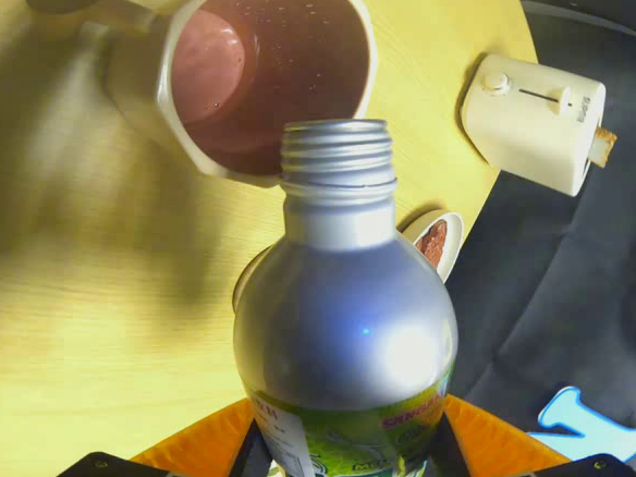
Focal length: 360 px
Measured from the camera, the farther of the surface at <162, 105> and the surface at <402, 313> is the surface at <162, 105>.
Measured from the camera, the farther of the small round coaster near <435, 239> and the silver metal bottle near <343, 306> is the small round coaster.
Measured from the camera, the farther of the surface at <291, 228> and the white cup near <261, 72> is the white cup near <261, 72>.
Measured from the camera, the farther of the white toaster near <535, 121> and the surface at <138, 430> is the white toaster near <535, 121>.
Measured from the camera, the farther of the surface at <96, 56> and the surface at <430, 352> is the surface at <96, 56>.
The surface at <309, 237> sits 3.3 inches from the camera.
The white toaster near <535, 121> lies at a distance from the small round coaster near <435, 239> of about 9.4 inches.
